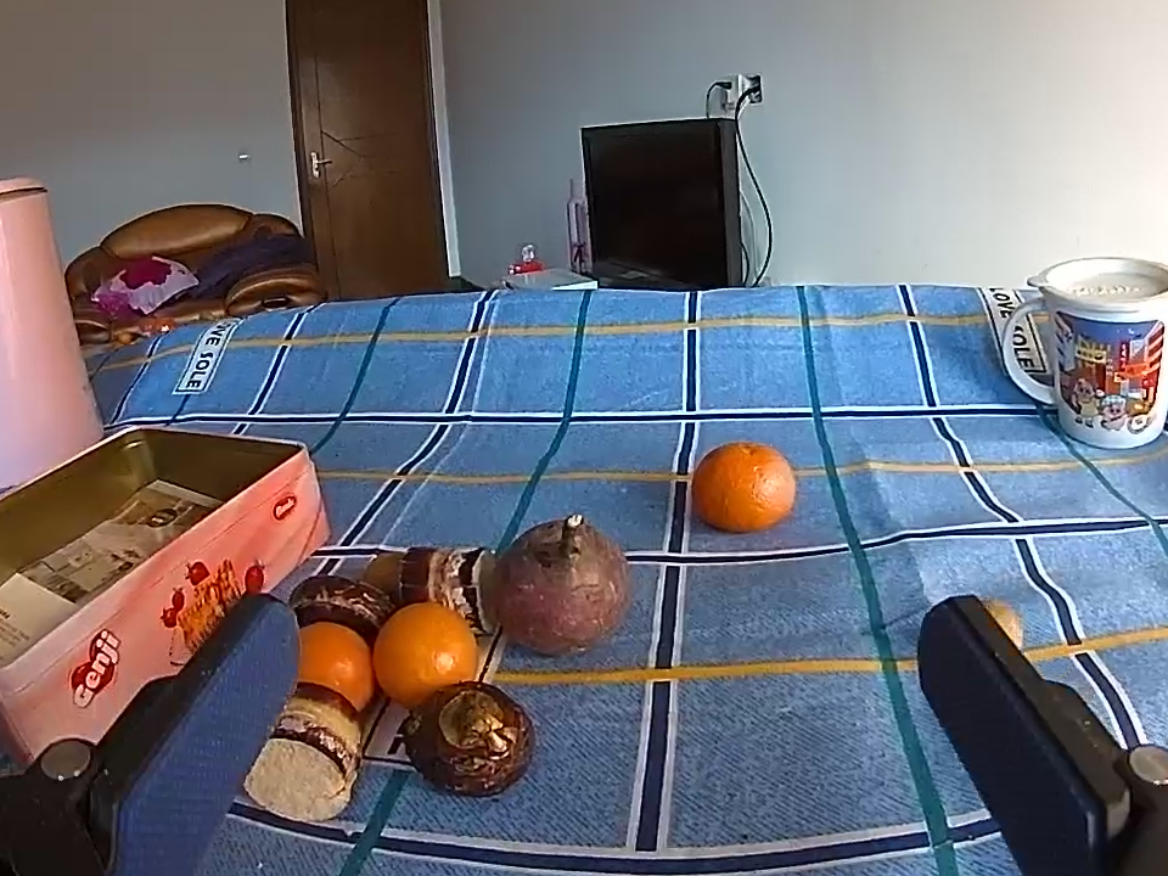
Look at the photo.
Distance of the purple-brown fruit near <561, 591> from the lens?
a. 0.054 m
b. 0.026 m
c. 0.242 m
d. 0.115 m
c
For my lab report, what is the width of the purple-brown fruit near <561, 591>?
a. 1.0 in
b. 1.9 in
b
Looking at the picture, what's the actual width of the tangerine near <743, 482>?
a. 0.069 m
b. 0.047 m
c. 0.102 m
b
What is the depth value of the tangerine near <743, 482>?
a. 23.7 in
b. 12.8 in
b
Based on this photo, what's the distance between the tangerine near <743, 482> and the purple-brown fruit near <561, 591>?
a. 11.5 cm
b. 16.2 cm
a
